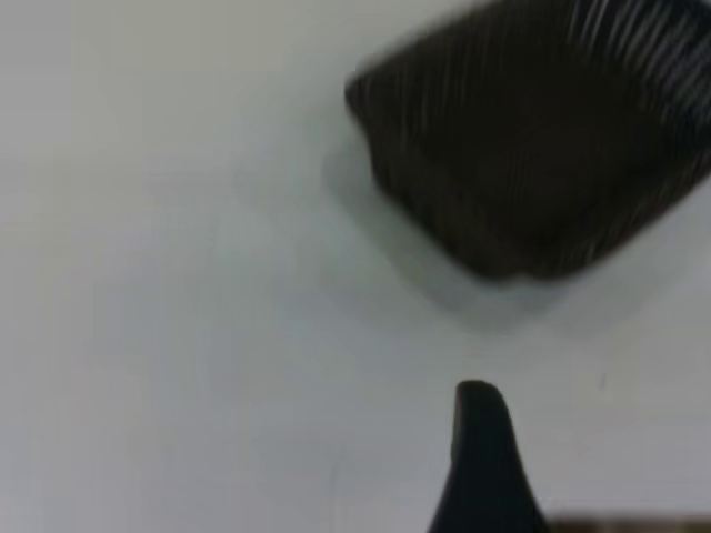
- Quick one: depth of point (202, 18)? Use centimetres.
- ~59.8 centimetres
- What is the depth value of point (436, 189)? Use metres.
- ~0.402 metres
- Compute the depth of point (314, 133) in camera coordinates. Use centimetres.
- ~54.7 centimetres
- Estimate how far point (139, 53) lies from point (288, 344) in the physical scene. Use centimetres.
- ~29.5 centimetres
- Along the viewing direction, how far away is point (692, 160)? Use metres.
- ~0.440 metres
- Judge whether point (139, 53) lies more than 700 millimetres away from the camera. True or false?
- false
